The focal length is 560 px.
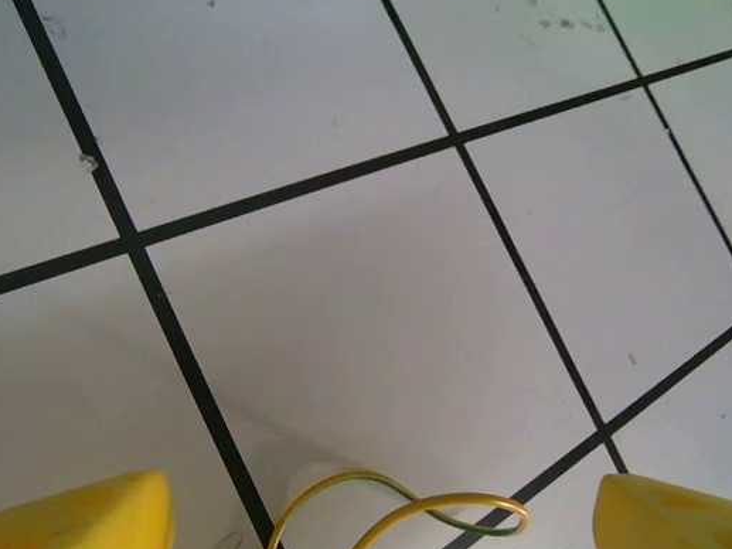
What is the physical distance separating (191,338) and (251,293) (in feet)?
0.058

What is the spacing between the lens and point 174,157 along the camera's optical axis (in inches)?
5.42

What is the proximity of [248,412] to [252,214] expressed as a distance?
4.9 cm

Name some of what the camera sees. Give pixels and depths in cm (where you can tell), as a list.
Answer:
- yellow-green cable [405,514]
- white tiled table [349,238]: 15.0 cm

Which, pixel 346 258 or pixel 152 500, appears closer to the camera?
pixel 152 500

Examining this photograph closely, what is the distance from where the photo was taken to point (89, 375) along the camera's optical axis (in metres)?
0.117

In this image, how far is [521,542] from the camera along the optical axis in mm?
144

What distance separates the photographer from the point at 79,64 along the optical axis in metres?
0.135

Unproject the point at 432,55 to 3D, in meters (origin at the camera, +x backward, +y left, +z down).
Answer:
(-0.180, -0.021, -0.069)

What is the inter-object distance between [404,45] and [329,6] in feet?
0.084

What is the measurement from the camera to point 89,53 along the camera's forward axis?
137mm

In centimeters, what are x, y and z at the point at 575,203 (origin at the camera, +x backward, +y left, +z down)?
(-18.7, -7.0, -2.4)

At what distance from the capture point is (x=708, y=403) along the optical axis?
18.6 centimetres

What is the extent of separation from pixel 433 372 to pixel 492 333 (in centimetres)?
2.3

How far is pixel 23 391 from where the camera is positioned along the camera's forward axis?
0.112 metres

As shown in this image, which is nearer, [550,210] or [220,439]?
[220,439]

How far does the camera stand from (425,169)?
16.7 centimetres

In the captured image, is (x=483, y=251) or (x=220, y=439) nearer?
(x=220, y=439)
